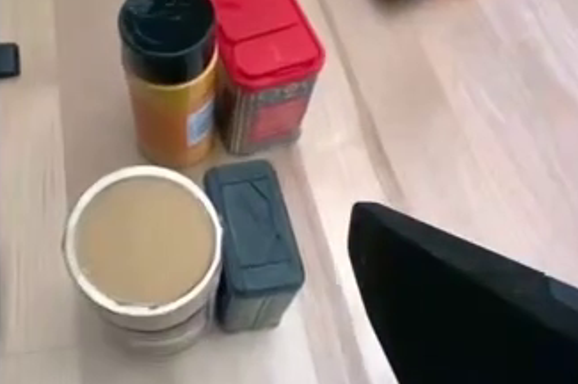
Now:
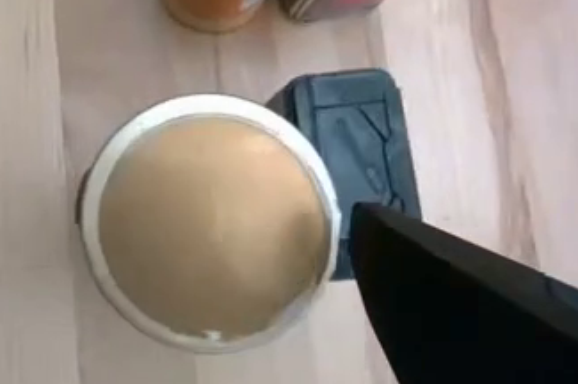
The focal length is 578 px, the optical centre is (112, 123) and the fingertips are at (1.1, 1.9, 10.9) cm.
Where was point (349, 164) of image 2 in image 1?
[248, 220]
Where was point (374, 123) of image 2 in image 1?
[262, 192]
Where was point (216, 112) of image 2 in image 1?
[139, 174]
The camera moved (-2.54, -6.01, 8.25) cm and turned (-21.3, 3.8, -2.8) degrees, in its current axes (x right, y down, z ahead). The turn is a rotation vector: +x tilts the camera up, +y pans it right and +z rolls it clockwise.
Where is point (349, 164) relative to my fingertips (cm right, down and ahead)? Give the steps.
Same point in image 1: (248, 220)
Lens distortion: small
Corrected for the turn = (248, 220) rotated by (21.3, -3.8, 2.8) degrees = (209, 8)
Shift in y = 8 - 164 = -156 px
Pixels from centre = 8 - 123 = -115 px
Depth = (focal length * move down - pixels from centre * move ahead) / shift = (578 * (-6.01) - (-115) * 8.25) / (-156) = (-3473.78 - (-948.75)) / (-156) = -2525.03 / (-156) = 16.2 cm
Right of the camera = (x - centre x) * depth / focal length = (349 - 112) * 16.2 / 578 = 6.6 cm
Down from the camera = (y - centre y) * depth / focal length = (164 - 123) * 16.2 / 578 = 1.1 cm
Offset = (right, down, depth) - fingertips = (6.6, 1.1, 16.2) - (1.1, 1.9, 10.9) = (5.5, -0.8, 5.3) cm
Between the fingers? no
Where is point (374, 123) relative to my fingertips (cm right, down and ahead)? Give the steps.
Same point in image 1: (262, 192)
Lens distortion: small
Corrected for the turn = (262, 192) rotated by (21.3, -3.8, 2.8) degrees = (226, -19)
Shift in x = 226 - 374 = -148 px
Pixels from centre = 226 - 112 = 114 px
Depth = (focal length * move right - pixels from centre * move ahead) / shift = (578 * (-2.54) - 114 * 8.25) / (-148) = (-1468.12 - 940.5) / (-148) = -2408.62 / (-148) = 16.3 cm
Right of the camera = (x - centre x) * depth / focal length = (374 - 112) * 16.3 / 578 = 7.4 cm
Down from the camera = (y - centre y) * depth / focal length = (123 - 123) * 16.3 / 578 = 0.0 cm
Offset = (right, down, depth) - fingertips = (7.4, 0.0, 16.3) - (1.1, 1.9, 10.9) = (6.3, -1.9, 5.4) cm
Between the fingers? no
